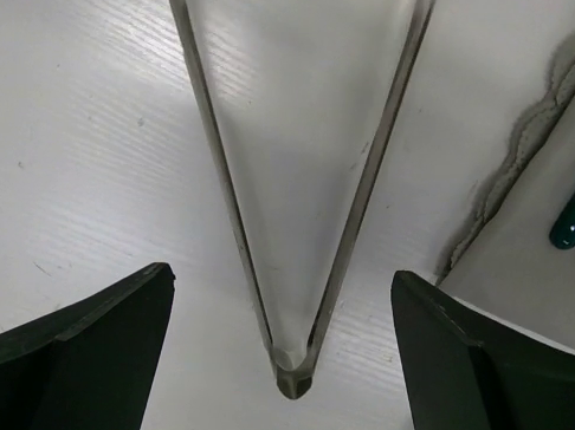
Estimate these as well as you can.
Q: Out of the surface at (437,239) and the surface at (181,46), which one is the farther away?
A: The surface at (437,239).
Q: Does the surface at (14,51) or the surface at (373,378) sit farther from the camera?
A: The surface at (373,378).
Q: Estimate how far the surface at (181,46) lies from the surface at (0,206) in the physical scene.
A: 12.4 cm.
